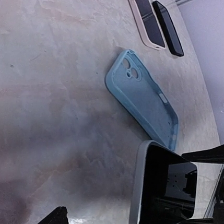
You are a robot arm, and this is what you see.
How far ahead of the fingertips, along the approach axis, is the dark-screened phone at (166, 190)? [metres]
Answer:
0.043 m
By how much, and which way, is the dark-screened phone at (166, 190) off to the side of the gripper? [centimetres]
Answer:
2.2 cm right
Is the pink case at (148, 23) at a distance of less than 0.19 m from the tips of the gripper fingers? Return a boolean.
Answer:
False
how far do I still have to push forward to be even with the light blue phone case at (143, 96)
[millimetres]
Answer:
170 mm
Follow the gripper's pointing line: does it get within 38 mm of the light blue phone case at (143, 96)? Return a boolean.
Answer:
True
